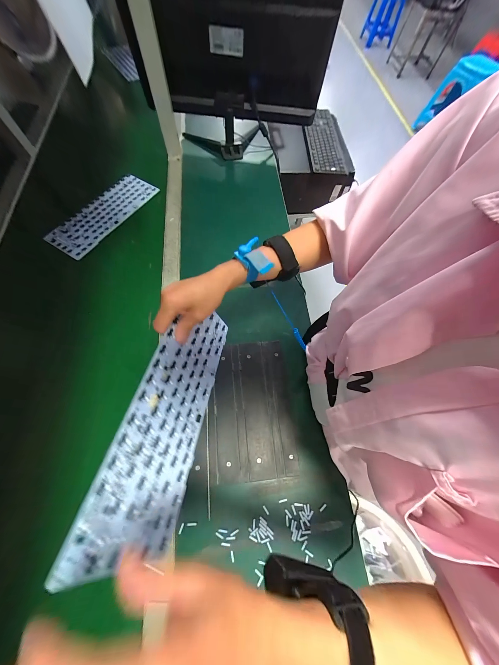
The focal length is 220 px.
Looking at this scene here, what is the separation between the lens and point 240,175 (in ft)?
2.405

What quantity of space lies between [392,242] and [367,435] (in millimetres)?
179

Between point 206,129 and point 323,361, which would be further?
point 206,129

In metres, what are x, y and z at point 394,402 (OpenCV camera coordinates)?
(0.122, 0.059, 0.185)

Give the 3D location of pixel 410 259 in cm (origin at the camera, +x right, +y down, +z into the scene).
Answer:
(13.3, -6.0, 18.2)

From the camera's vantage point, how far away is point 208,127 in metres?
0.732

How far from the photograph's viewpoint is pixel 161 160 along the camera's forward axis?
92.7 centimetres

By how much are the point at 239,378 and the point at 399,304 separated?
319mm

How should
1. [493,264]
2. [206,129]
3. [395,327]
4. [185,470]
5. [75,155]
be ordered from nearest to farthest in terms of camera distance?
[493,264] → [395,327] → [185,470] → [206,129] → [75,155]

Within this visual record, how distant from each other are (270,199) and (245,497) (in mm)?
905

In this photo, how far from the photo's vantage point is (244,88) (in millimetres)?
607

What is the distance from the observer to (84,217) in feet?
1.978

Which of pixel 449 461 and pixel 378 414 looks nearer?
pixel 449 461

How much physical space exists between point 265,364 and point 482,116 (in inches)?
15.33

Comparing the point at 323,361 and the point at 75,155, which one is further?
the point at 75,155

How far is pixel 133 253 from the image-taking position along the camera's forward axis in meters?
0.613

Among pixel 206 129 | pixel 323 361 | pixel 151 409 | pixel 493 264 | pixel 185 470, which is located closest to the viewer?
pixel 493 264

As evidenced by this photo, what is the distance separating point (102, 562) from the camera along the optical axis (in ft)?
0.614

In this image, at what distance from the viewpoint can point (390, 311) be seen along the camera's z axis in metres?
0.181

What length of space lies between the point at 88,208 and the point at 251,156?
1.761ft

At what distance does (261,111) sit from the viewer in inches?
25.59

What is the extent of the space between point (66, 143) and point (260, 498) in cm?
138.9

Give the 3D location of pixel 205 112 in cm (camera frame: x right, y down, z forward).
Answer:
(-13.5, -67.8, 67.4)
